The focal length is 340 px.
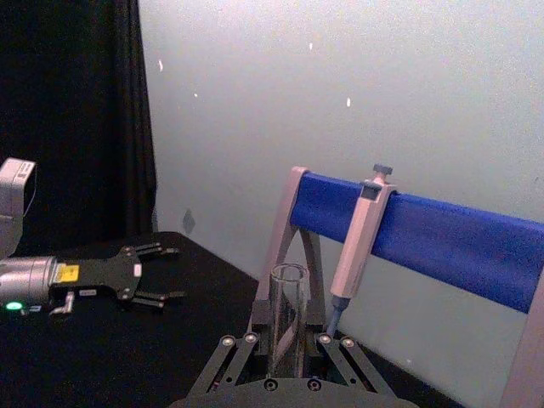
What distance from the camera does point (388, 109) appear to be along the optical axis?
17.34 inches

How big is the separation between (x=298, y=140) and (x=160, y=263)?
42.7cm

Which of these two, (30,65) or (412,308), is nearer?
(412,308)

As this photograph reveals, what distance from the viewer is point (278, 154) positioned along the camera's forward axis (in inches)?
24.03

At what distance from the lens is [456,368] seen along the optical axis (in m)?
0.420

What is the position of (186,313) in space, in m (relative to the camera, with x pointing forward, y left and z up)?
(0.575, 0.144, -0.188)

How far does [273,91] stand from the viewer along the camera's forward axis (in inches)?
23.48

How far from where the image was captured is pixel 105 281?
0.400 meters

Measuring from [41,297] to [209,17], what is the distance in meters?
0.617

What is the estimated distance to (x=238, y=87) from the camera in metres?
0.669

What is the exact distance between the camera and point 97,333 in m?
0.510

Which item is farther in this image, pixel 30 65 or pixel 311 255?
pixel 30 65

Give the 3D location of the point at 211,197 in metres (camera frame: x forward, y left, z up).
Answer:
(0.806, 0.141, 0.016)

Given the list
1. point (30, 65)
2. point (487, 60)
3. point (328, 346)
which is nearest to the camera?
point (328, 346)

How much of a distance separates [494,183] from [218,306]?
1.519 feet

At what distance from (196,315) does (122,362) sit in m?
0.141

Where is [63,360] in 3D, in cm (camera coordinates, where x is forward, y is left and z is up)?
(45.4, 28.3, -21.4)

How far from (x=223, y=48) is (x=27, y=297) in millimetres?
557

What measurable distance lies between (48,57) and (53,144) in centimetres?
22.2

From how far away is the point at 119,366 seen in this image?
0.447 m

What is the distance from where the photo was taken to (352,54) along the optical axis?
46.9cm

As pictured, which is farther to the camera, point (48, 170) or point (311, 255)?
point (48, 170)

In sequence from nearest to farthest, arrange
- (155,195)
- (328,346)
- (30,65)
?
(328,346), (30,65), (155,195)
